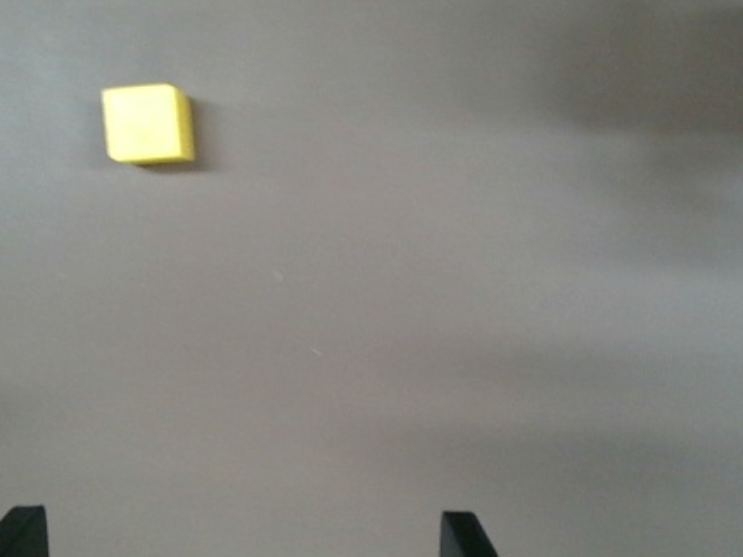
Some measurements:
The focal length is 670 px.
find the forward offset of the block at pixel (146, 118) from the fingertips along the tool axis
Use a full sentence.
Along where the gripper points, the separation between its tips and the block at pixel (146, 118) is 12.4 inches.

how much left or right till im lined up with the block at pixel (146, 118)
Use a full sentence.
The left/right gap between the gripper fingers and the block at pixel (146, 118) measures 3.5 inches to the left.

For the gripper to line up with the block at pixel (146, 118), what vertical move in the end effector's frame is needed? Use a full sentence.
In the tool frame, the up-or-down offset from the tool line to the block at pixel (146, 118) is 5.5 inches up.

